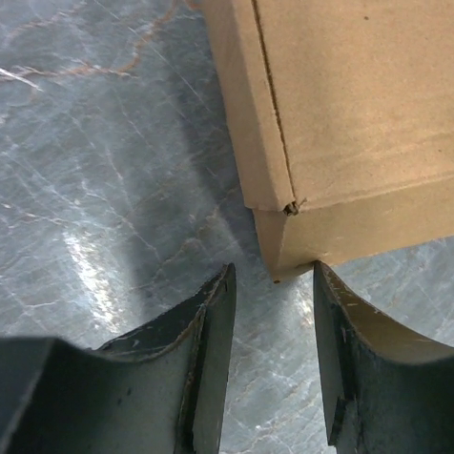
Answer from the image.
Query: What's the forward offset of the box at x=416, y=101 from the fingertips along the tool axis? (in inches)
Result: approximately 0.8 in
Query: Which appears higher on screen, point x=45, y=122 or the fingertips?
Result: point x=45, y=122
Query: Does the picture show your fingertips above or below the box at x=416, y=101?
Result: below
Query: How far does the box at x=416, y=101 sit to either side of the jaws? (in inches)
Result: right 1.8 in
